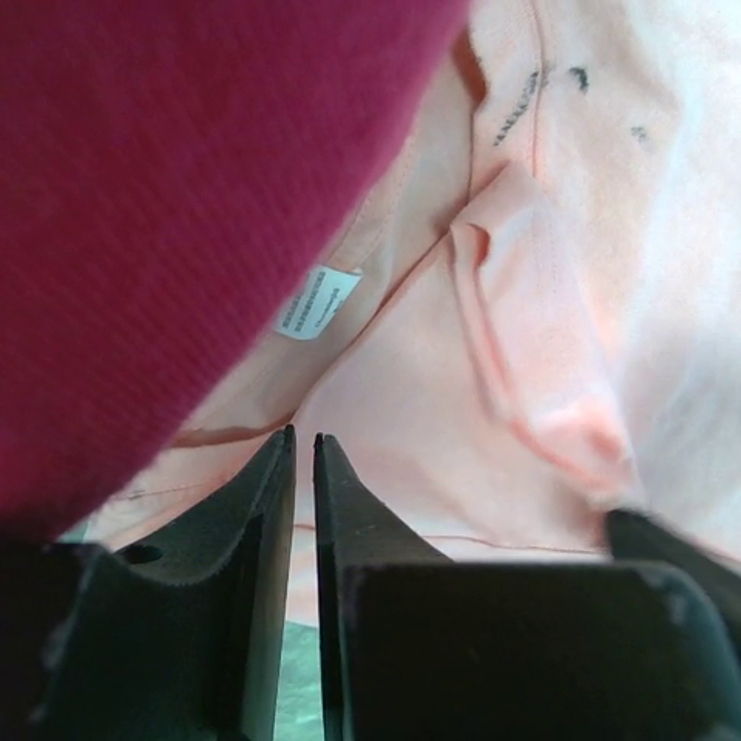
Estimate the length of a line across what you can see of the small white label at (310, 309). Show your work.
Real size ≈ 2.7 cm
Edges: (290, 337), (340, 270)
Apparent size = √((340 - 290)² + (337 - 270)²) = 84 px
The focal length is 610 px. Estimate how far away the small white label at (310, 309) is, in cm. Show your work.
Depth = focal length × real size / apparent size = 610 × 2.7 / 84 = 19.6 cm
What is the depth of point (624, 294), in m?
0.227
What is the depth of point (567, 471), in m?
0.259
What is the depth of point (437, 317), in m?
0.210
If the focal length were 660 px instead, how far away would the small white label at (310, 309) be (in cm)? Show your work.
Depth = focal length × real size / apparent size = 660 × 2.7 / 84 = 21.2 cm
